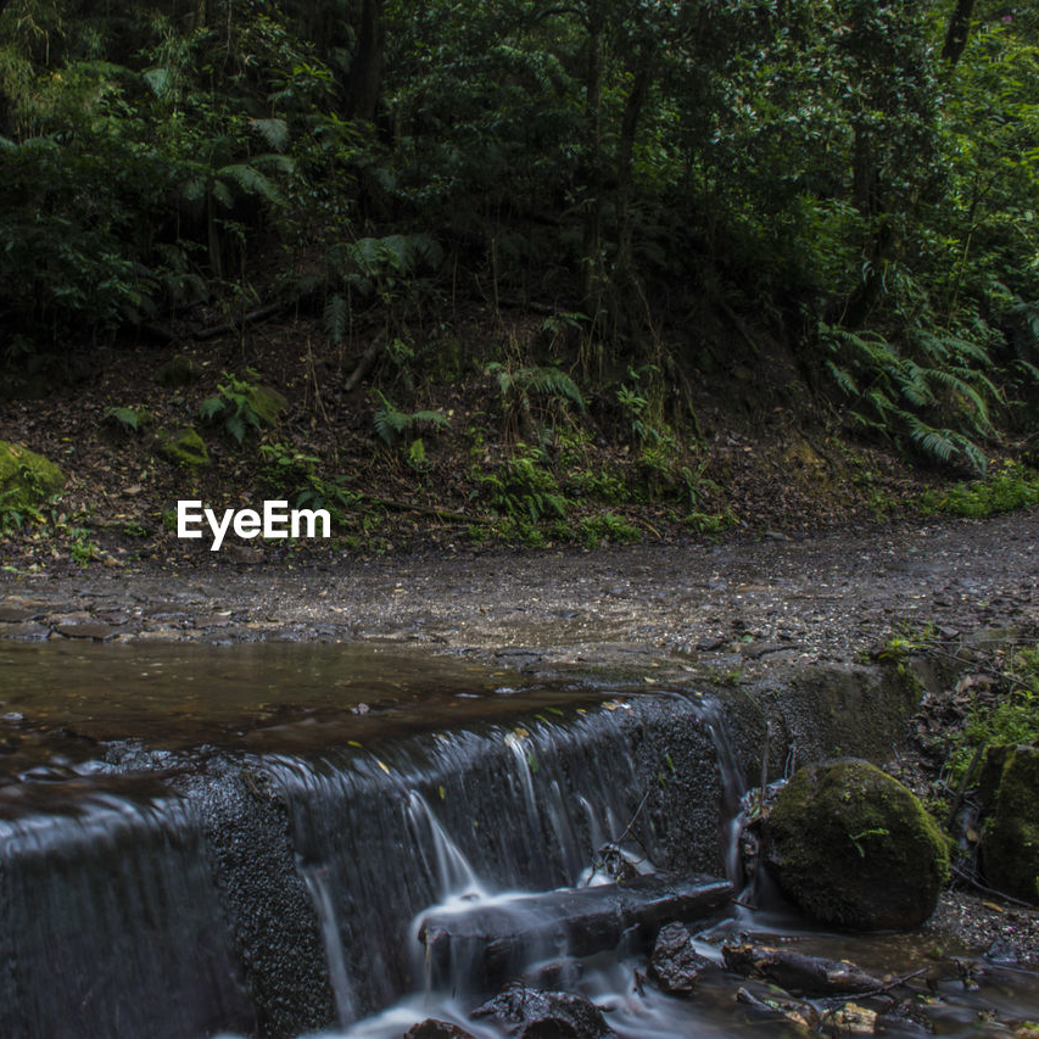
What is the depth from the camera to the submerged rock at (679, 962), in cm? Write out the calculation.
Opposite edges: (688, 930), (654, 981)
True size across the line of sight ~ 23.0 cm
Size in the image = sqrt((688 - 654)**2 + (981 - 930)**2) = 61 px
Focal length ~ 980 px
Distance from the camera = focal length * true size / size in the image = 980 * 23.0 / 61 = 369.5 cm
